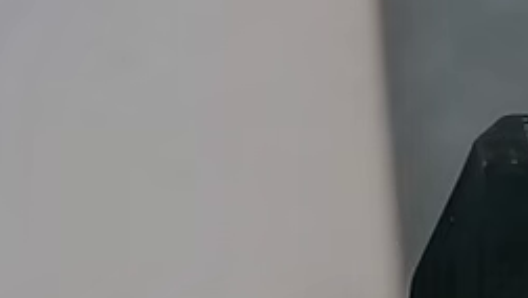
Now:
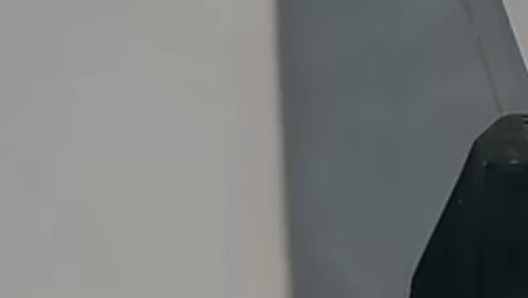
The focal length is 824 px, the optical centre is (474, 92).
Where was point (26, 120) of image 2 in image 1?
[101, 5]
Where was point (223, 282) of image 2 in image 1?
[314, 178]
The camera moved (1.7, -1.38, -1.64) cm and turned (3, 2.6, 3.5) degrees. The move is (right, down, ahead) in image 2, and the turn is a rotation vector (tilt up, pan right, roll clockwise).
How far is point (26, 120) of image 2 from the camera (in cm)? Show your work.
In image 1: (101, 5)
Lens distortion: too large to triangulate
Depth by eye ≈ 23.1 cm
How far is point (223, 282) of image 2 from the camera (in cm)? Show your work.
In image 1: (314, 178)
Lens distortion: small
Without the rotation = (314, 178) rotated by (-3, -2.6, -3.5) degrees = (281, 234)
Parallax in x = 281 - 223 = 58 px
Pixels from centre = 281 - 474 = -193 px
Depth = (focal length · move right - pixels from centre · move ahead) / parallax = (824 · 1.7 - (-193) · (-1.64)) / 58 = (1400.8 - 316.52) / 58 = 1084.28 / 58 = 18.7 cm
